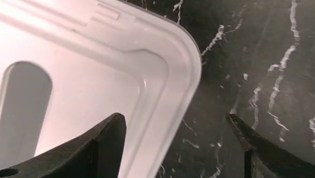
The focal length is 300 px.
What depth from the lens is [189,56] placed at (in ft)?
0.649

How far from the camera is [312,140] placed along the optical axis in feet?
0.708

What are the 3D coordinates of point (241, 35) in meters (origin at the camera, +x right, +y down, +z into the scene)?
(0.057, -0.036, 0.197)

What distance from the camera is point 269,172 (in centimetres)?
7.1

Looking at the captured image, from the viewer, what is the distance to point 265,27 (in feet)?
0.631

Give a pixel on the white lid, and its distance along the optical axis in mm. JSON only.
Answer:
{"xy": [33, 54], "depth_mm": 213}

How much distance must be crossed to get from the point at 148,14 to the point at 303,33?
0.342 feet

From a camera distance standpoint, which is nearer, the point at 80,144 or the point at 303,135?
the point at 80,144

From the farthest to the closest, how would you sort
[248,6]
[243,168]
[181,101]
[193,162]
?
1. [193,162]
2. [181,101]
3. [248,6]
4. [243,168]

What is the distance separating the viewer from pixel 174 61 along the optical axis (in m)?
0.200

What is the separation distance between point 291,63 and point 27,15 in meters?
0.180

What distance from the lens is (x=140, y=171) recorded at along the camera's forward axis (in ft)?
0.779

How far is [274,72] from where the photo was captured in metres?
0.202

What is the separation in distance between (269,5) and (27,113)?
0.620ft

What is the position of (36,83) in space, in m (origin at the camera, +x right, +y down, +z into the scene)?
(-0.085, -0.003, 0.220)

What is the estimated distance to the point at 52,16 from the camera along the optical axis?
202 mm

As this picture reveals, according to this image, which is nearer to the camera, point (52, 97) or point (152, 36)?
point (152, 36)

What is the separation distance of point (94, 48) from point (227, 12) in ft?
0.304
